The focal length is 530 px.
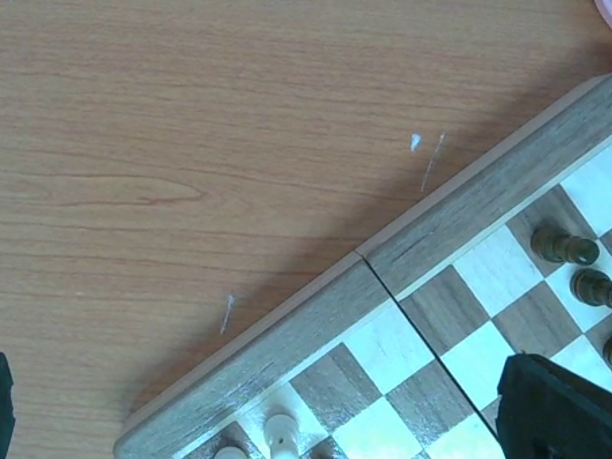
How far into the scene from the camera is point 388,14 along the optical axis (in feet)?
0.82

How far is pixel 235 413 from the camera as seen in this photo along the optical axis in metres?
0.24

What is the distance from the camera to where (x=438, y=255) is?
0.24 m

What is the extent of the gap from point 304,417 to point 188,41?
7.13 inches

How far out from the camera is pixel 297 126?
25.2 cm

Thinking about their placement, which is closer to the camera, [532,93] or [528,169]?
[528,169]

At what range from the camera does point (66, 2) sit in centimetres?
23.4

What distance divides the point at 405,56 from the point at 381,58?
0.038ft

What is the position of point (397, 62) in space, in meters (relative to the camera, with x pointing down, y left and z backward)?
(-0.080, -0.044, -0.253)

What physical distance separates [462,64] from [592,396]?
207 mm

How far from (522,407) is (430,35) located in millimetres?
203

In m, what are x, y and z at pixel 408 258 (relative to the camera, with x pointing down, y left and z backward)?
(0.012, -0.044, -0.237)

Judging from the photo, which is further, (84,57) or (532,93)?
(532,93)

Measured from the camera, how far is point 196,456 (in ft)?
0.78

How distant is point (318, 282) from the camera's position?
0.24 metres

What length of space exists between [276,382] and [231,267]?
57mm

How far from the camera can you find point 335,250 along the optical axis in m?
0.26

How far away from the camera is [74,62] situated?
9.34 inches

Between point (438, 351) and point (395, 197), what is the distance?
0.07 m

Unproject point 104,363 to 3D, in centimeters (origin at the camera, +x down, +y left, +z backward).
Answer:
(6.6, 9.8, -25.3)
